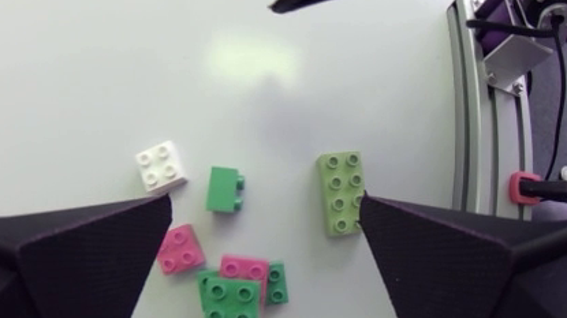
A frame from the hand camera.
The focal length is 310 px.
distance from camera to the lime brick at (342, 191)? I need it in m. Approximately 0.223 m.
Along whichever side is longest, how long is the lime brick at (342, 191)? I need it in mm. Approximately 63 mm.
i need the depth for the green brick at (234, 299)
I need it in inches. Approximately 6.2 in.
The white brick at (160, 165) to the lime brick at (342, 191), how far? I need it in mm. Approximately 139 mm.
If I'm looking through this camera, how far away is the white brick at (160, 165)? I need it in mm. Approximately 226 mm.
